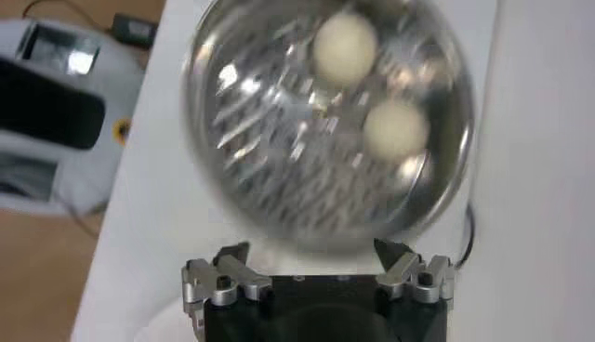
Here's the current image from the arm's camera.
If I'm looking through this camera, how far away is the point at (504, 239)?
[A] 30.5 cm
[B] 49.8 cm
B

If I'm looking through this camera, how far away is the point at (48, 238)?
[A] 112.2 cm
[B] 211.7 cm
[C] 399.4 cm
A

If I'm looking through this camera, how far away is the point at (491, 23)?
[A] 96.2 cm
[B] 55.8 cm
B

If I'm looking through this camera, how far away is the point at (144, 322)?
[A] 43.7 cm
[B] 81.1 cm
A

If I'm looking through this camera, how far away is the point at (56, 256)?
[A] 525.1 cm
[B] 243.0 cm
[C] 112.4 cm
[D] 1134.6 cm
C

If I'm looking through this camera, how far away is the point at (554, 164)?
[A] 95.0 cm
[B] 24.7 cm
[C] 48.5 cm
[D] 12.6 cm
C

i need the depth for the point at (163, 274)
[A] 111.4 cm
[B] 44.6 cm
[C] 70.5 cm
B

